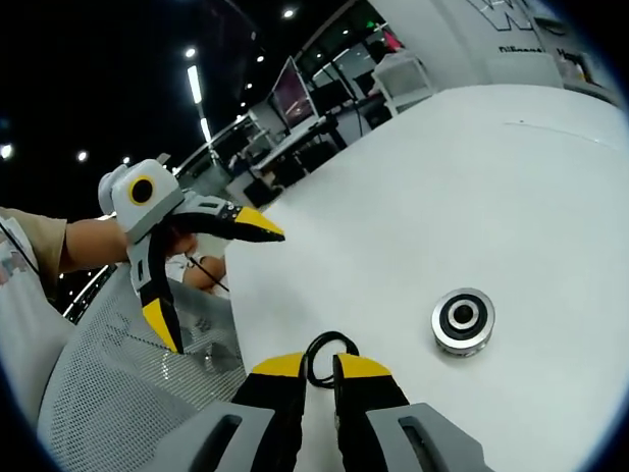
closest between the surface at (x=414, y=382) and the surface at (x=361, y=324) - The surface at (x=414, y=382).
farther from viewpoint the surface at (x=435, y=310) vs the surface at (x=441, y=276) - The surface at (x=441, y=276).
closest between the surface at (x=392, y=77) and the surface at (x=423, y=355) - The surface at (x=423, y=355).
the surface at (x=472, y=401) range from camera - 6.9 centimeters.
